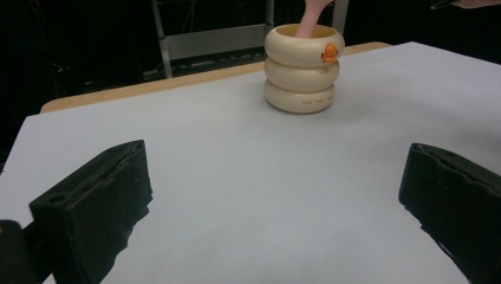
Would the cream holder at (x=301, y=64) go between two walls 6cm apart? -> No.
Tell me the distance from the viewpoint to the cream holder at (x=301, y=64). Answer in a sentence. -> It's about 31.2cm away.
